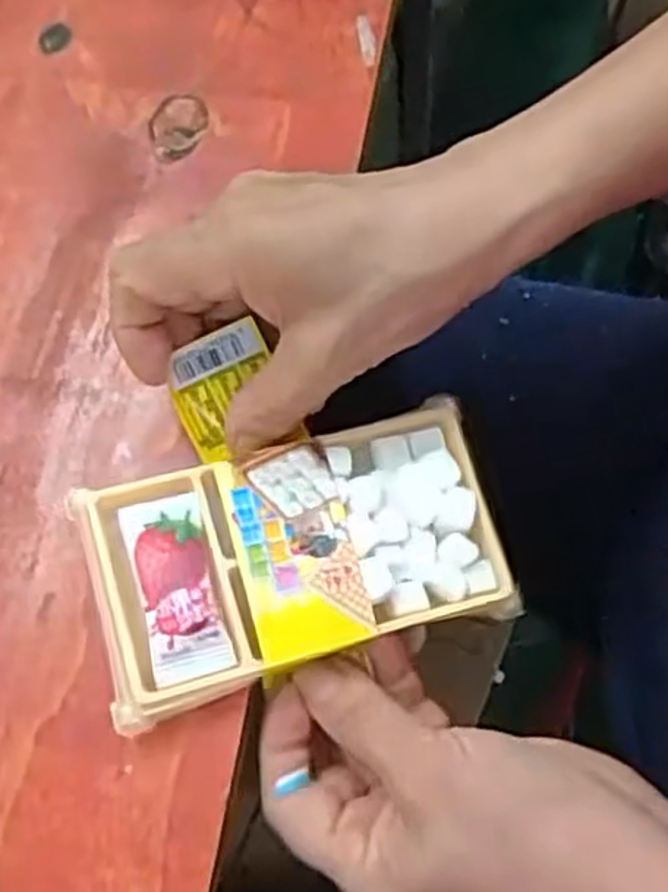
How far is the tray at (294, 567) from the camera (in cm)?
30.5
